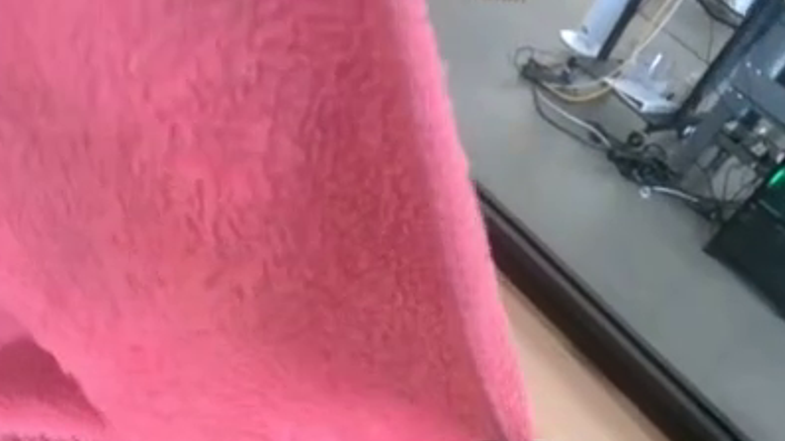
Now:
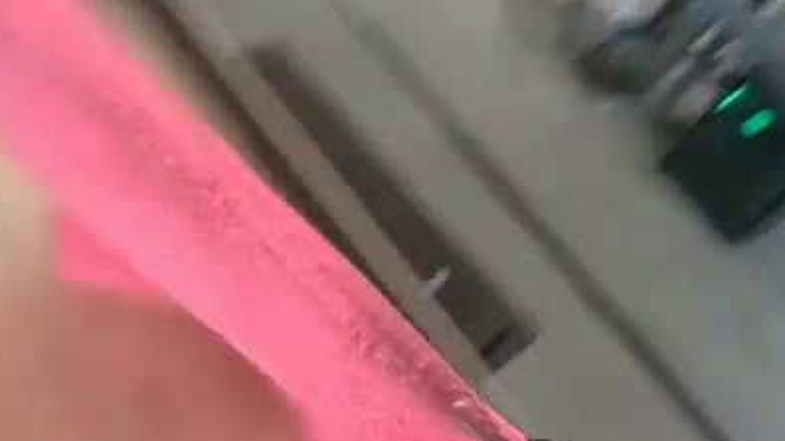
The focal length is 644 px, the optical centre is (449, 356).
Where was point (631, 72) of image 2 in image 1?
[667, 159]
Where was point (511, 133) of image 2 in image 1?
[560, 226]
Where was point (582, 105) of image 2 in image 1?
[622, 195]
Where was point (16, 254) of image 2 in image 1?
hidden
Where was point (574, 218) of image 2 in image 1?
[636, 306]
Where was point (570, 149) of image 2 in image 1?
[619, 237]
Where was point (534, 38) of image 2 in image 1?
[567, 134]
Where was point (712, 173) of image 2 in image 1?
[764, 251]
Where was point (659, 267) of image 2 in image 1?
[728, 351]
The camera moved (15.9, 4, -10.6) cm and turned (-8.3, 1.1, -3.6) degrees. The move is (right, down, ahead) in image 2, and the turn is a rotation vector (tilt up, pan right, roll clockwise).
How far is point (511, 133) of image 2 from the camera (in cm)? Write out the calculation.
Match in image 1: (560, 226)
Lens distortion: small
Corrected for the turn = (560, 226) rotated by (8.3, -1.1, 3.6) degrees = (563, 133)
Shift in x = 563 - 511 = 52 px
Pixels from centre = 563 - 449 = 114 px
Depth = (focal length * move right - pixels from centre * move ahead) / shift = (644 * 15.9 - 114 * (-10.6)) / 52 = (10239.6 - (-1208.4)) / 52 = 11448 / 52 = 220.2 cm
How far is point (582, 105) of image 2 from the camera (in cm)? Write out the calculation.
Match in image 1: (622, 195)
Lens distortion: small
Corrected for the turn = (622, 195) rotated by (8.3, -1.1, 3.6) degrees = (630, 104)
Shift in x = 630 - 582 = 48 px
Pixels from centre = 630 - 449 = 181 px
Depth = (focal length * move right - pixels from centre * move ahead) / shift = (644 * 15.9 - 181 * (-10.6)) / 48 = (10239.6 - (-1918.6)) / 48 = 12158.2 / 48 = 253.3 cm
